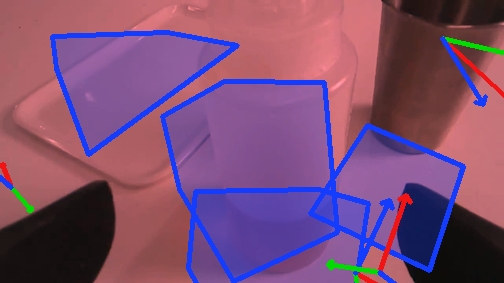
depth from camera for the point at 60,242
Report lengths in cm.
About 9.1 cm.
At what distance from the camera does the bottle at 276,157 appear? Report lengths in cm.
About 15.2 cm.
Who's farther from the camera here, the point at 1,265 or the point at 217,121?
The point at 217,121.
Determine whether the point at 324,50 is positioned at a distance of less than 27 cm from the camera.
Yes.
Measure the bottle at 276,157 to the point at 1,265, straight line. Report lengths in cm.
About 10.3 cm.
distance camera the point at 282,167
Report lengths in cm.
About 15.8 cm.
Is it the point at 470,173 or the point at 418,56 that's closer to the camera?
The point at 418,56.
